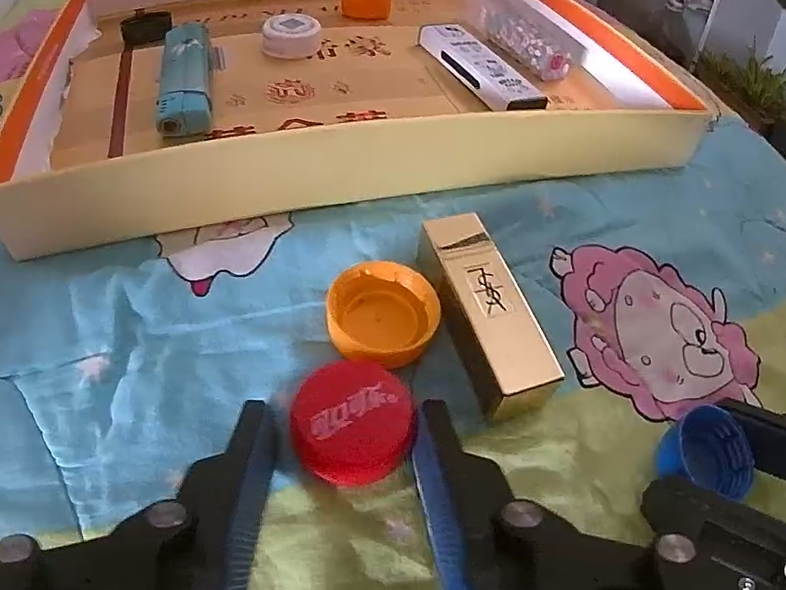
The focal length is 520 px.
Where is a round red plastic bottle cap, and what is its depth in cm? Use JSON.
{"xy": [353, 433], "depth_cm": 11.4}
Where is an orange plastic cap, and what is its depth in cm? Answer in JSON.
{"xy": [383, 313], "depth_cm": 14.5}
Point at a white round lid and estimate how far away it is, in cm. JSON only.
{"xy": [292, 35], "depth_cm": 22.9}
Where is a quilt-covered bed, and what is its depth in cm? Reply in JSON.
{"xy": [32, 368], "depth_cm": 13.0}
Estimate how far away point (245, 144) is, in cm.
14.6
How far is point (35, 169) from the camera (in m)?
0.176
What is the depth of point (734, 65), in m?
1.005
